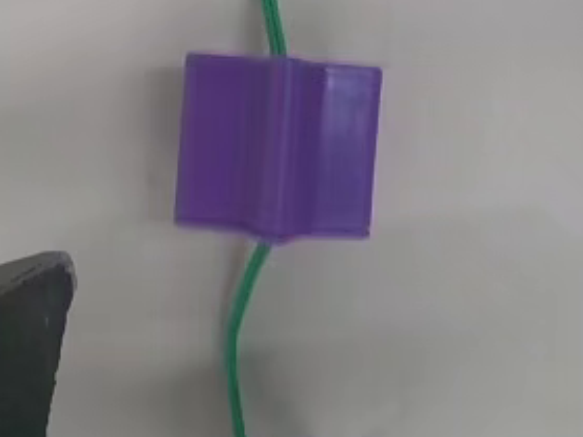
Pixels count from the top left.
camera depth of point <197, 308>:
0.16 m
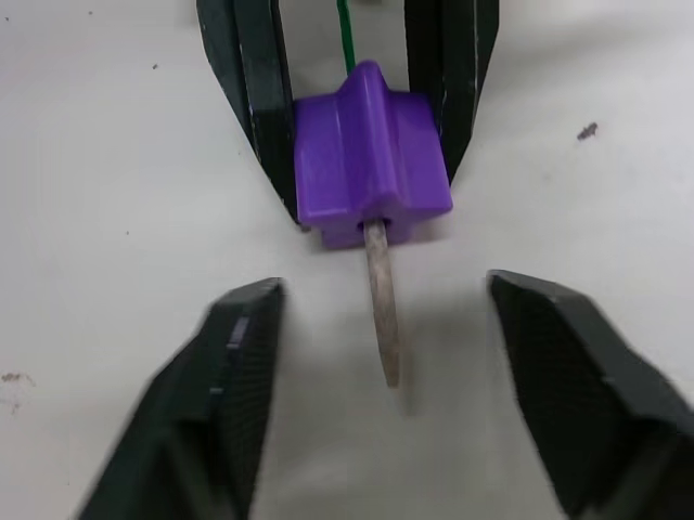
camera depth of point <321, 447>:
0.09 m
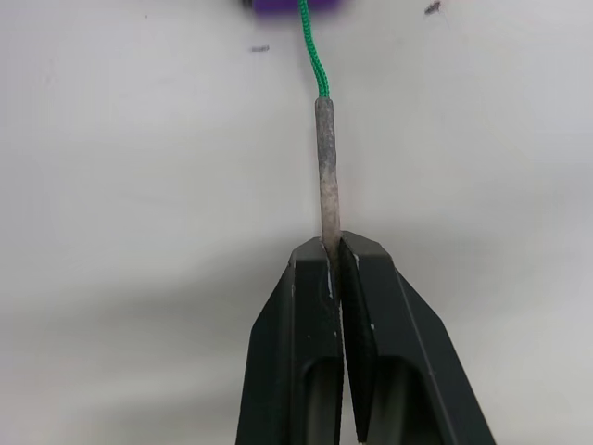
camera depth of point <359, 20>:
0.10 m
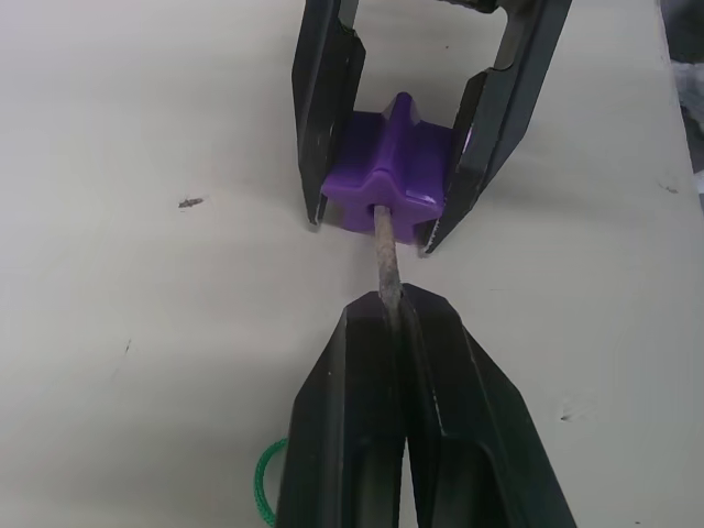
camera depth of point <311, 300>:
0.11 m
